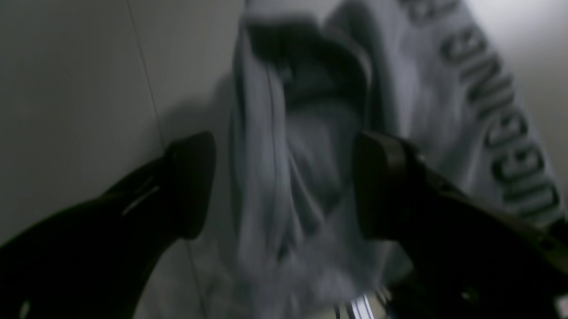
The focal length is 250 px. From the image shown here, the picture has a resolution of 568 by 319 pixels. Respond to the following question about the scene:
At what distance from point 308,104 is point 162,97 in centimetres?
13.3

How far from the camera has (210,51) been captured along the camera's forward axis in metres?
0.233

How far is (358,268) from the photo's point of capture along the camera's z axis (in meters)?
0.202

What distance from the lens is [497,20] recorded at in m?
0.223

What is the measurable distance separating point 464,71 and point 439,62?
0.060 ft

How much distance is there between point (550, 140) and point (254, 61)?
259 mm

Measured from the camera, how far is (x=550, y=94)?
213 millimetres

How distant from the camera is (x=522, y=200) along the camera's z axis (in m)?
0.180

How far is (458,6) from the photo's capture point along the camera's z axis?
7.72 inches

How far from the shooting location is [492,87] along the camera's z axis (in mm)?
176

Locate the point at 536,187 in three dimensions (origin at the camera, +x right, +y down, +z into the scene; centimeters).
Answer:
(18.6, 2.1, 17.9)

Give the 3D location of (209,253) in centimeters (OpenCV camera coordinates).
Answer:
(-6.2, 7.8, 21.1)

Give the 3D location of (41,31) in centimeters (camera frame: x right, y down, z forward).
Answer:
(-23.0, -12.1, 24.3)

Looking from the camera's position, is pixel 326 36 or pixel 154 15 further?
pixel 154 15

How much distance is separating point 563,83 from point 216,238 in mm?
332

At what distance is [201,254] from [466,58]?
25.6 cm

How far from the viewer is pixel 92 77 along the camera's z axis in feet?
0.772

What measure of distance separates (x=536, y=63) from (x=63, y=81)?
428 mm

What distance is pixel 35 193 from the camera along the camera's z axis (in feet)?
0.735
